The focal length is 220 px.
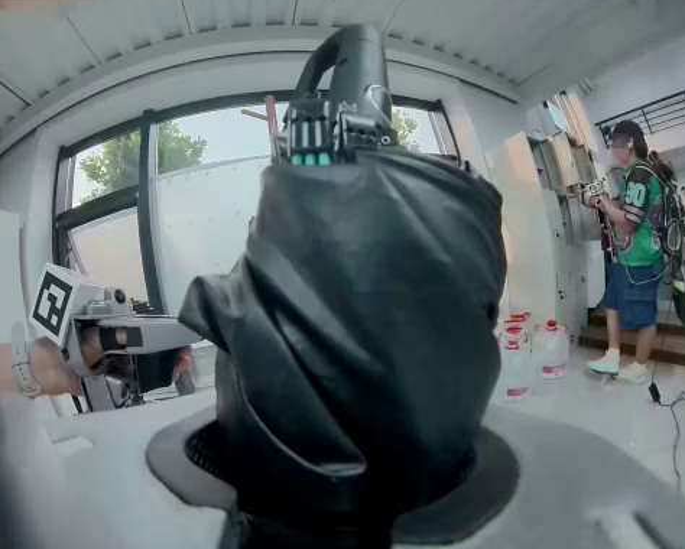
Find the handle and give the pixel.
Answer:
(343,71)

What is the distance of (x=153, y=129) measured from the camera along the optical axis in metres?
1.149

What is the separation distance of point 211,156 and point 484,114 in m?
2.424

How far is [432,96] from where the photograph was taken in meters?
1.711

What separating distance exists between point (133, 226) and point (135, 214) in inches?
3.22

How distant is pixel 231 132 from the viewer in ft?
4.455

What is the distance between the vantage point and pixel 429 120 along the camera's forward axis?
1889 mm

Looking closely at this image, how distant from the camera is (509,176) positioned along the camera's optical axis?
1.414 meters

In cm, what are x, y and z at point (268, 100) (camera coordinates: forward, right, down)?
(59.8, -24.3, -58.7)

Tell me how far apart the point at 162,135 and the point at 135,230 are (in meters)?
0.775

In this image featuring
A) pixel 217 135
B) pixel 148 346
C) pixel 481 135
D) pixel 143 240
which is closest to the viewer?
pixel 148 346

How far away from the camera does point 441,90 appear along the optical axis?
5.343 ft

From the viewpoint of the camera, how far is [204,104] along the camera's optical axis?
124.8cm

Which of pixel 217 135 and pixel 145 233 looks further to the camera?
pixel 217 135

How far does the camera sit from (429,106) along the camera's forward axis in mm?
1820

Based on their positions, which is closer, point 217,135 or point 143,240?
point 143,240

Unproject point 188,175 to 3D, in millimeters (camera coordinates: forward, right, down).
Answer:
(1276, -1085, -713)

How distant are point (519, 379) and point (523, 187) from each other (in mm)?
1349
